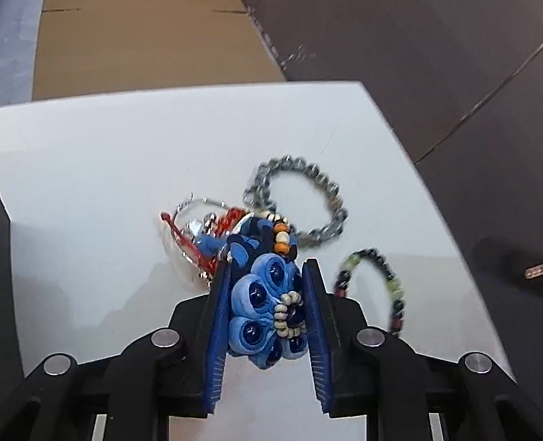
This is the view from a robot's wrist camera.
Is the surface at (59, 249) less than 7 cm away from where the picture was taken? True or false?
false
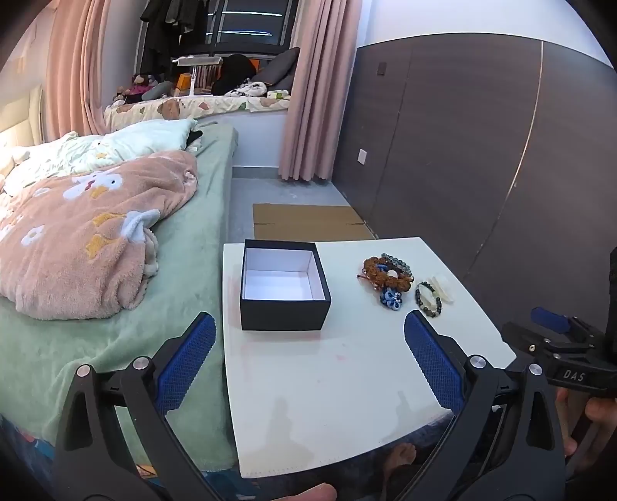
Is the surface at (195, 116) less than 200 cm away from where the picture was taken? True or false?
true
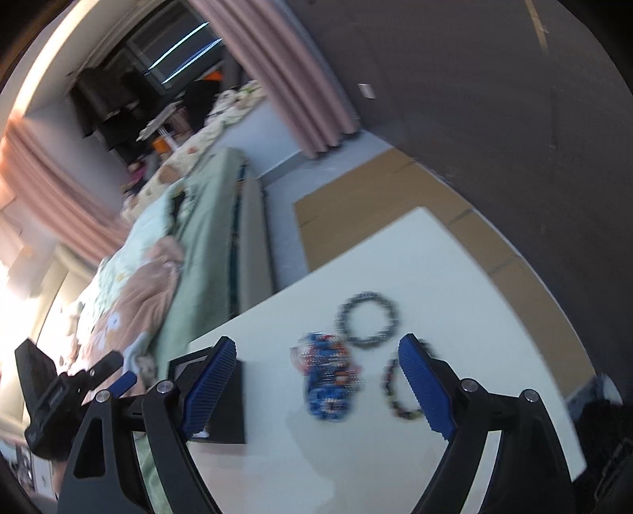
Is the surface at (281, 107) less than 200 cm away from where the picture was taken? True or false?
true
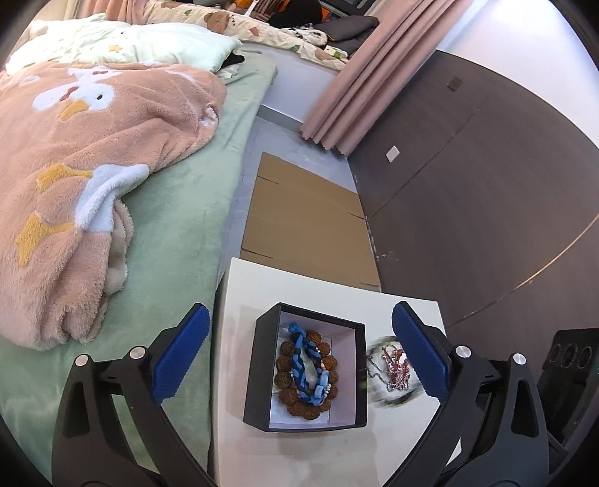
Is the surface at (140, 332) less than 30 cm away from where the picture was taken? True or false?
true
